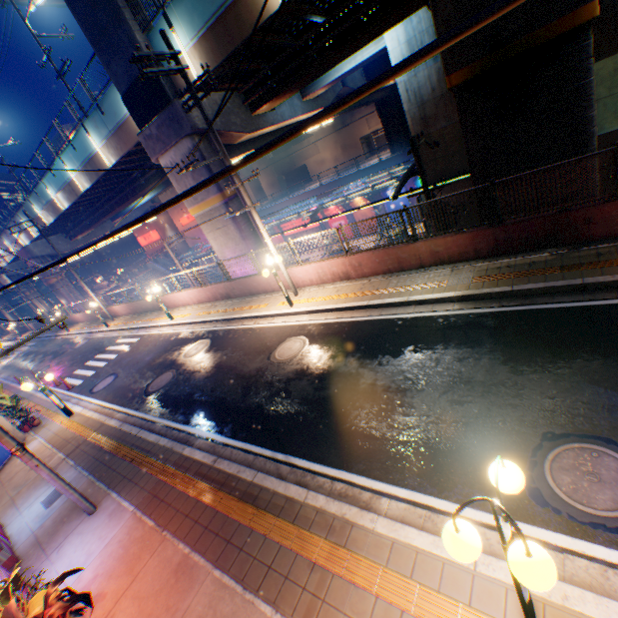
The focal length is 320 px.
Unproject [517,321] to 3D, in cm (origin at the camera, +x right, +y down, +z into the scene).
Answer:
(484, 31, 742)

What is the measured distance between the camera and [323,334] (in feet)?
35.1

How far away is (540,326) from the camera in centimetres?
700

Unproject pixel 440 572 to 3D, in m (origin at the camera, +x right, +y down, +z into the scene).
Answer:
(1.66, 3.32, 3.99)

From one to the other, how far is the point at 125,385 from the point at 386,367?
483 inches

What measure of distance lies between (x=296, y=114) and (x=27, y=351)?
124 feet

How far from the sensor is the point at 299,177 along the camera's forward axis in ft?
208

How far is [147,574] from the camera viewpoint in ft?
18.7

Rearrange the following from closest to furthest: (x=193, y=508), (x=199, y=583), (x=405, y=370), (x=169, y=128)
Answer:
(x=199, y=583), (x=193, y=508), (x=405, y=370), (x=169, y=128)

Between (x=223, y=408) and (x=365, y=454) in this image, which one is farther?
(x=223, y=408)

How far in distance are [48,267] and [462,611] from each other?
233 inches

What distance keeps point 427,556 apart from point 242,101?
19.6 metres

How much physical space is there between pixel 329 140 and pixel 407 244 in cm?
5063

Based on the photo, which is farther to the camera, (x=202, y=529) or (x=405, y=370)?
(x=405, y=370)

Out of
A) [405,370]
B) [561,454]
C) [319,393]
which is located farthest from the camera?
[319,393]

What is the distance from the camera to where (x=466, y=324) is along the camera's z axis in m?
8.08

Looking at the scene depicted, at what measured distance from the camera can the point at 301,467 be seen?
651 cm

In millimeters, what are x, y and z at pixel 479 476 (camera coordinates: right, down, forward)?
(2656, 2612, 4951)

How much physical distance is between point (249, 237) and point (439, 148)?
39.9ft

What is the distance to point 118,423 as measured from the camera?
11.1 meters

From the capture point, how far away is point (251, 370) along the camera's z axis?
10718 mm

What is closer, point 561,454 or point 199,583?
point 561,454

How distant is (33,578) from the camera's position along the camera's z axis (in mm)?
6739
